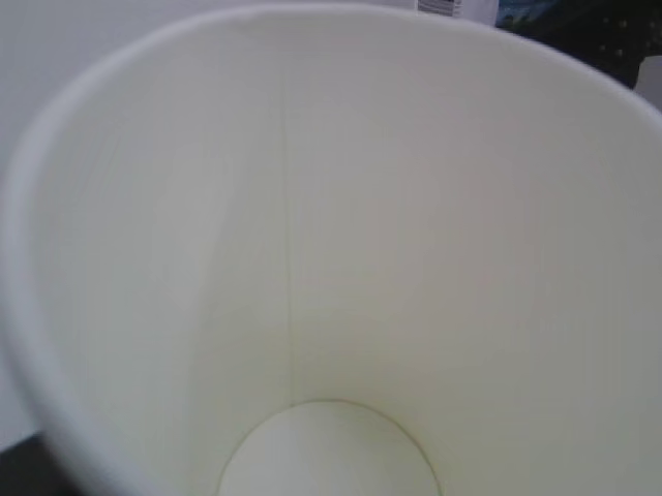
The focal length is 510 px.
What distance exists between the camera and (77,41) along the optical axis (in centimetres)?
43.2

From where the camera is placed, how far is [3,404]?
0.26 metres

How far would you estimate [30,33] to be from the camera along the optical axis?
16.31 inches

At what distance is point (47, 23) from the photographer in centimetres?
42.2

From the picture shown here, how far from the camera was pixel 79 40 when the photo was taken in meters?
0.43

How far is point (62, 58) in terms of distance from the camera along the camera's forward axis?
432 millimetres

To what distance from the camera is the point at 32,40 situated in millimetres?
418
